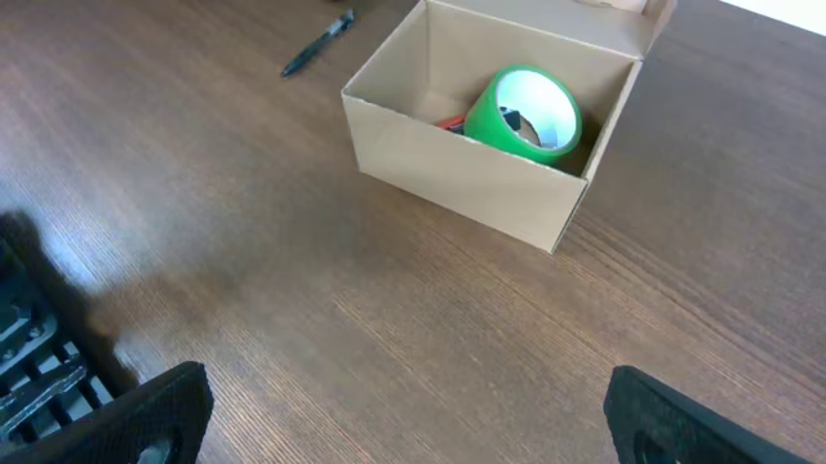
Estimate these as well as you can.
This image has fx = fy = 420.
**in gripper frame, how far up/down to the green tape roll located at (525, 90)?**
up 3.1 centimetres

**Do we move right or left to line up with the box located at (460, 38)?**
right

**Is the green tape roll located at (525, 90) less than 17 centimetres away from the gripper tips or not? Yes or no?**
no

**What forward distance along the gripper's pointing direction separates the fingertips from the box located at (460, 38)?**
about 36.9 centimetres

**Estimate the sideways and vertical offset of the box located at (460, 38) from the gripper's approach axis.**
right 4.6 centimetres, then up 7.3 centimetres

